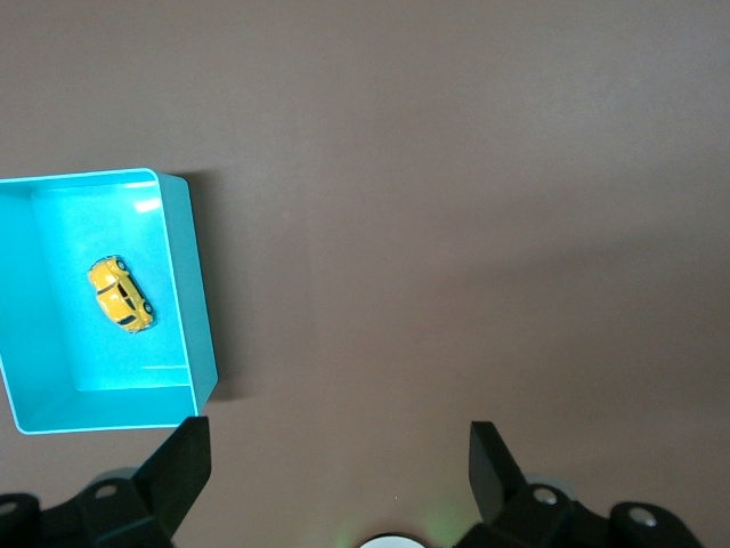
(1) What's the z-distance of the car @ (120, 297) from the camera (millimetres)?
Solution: 596 mm.
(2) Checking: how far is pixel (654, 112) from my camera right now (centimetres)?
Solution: 56.7 cm.
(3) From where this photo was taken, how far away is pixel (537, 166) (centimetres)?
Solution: 58.4 cm.
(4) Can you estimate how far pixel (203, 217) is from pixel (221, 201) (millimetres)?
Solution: 35 mm.
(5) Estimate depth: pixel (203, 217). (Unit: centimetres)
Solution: 60.7 cm.
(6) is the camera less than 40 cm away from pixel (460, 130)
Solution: No.
